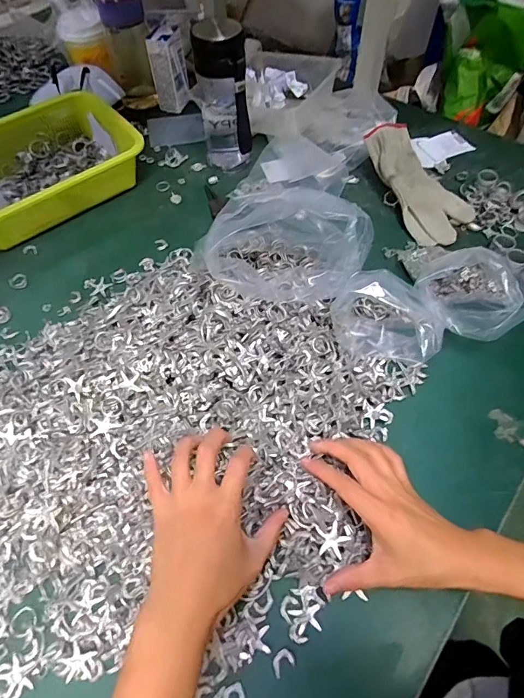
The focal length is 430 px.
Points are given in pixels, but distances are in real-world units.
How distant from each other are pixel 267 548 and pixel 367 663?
116mm

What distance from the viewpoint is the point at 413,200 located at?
0.58 m

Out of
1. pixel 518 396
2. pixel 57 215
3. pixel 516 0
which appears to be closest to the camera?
pixel 518 396

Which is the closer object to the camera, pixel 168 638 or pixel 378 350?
pixel 168 638

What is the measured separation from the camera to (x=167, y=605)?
0.30 metres

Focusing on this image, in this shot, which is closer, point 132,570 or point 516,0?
point 132,570

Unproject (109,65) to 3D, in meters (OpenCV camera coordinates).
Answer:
(-0.249, -0.464, 0.709)

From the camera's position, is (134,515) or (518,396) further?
(518,396)

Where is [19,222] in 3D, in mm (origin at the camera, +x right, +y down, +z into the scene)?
(-315, -165, 564)

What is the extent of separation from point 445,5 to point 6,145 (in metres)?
1.37

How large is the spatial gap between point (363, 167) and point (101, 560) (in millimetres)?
601

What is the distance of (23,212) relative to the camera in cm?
56.2

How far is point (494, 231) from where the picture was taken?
58.4 cm

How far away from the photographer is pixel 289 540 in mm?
376

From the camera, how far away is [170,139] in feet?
2.34

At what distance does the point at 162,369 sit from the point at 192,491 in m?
0.14

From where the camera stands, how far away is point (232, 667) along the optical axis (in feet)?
1.11

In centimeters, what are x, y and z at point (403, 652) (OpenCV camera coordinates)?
(11.2, 24.0, 34.3)

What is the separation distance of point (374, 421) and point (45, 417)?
1.060 ft

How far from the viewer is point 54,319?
52.2 centimetres

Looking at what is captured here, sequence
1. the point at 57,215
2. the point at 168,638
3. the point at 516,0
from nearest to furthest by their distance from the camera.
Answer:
the point at 168,638, the point at 57,215, the point at 516,0

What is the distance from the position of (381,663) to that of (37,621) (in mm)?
280

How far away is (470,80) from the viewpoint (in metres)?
1.36
